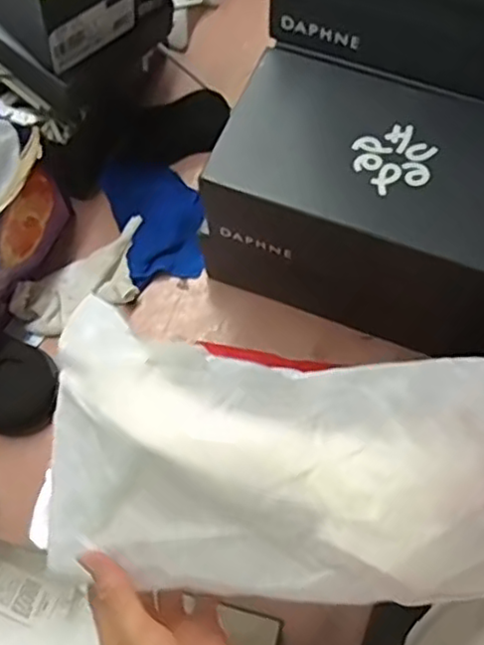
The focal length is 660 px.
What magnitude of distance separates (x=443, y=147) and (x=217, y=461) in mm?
369

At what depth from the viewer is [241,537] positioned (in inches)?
14.04

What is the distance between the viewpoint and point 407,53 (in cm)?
60.2

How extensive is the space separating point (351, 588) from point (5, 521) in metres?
0.409

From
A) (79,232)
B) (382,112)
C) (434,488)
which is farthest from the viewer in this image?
(79,232)

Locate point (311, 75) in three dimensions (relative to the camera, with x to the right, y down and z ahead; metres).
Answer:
(0.061, -0.217, 0.612)

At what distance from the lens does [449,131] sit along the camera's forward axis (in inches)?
23.41

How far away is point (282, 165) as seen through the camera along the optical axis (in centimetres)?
58.1

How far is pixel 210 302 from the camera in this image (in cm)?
74.4

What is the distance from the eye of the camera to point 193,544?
1.205 ft

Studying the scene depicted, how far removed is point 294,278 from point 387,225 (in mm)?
136

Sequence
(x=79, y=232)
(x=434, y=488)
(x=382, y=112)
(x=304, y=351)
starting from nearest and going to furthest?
(x=434, y=488) → (x=382, y=112) → (x=304, y=351) → (x=79, y=232)

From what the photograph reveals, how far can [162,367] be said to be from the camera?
0.409m

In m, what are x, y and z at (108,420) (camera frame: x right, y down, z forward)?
(-0.080, 0.059, 0.393)

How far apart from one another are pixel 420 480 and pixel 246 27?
800mm

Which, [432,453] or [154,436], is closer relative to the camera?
[432,453]

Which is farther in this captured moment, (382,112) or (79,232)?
(79,232)

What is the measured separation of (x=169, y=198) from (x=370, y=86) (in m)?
0.258

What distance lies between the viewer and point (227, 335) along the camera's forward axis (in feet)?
2.400

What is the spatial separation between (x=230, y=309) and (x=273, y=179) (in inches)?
7.82

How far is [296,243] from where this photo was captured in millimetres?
617

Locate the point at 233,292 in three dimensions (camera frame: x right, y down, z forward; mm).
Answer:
(-10, -32, 742)
